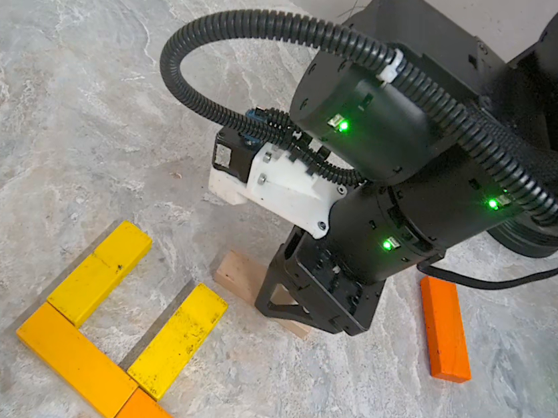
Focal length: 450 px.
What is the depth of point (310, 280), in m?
0.283
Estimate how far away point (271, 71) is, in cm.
52.9
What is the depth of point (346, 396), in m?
0.354
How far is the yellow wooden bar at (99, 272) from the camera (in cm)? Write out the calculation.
True size: about 8.6 cm
Edges: (62, 314), (139, 229)
Size in the image = sqrt((139 - 62)^2 + (314 - 229)^2) = 115 px
Distance from the camera = focal length * true size / size in the image = 450 * 8.6 / 115 = 33.7 cm
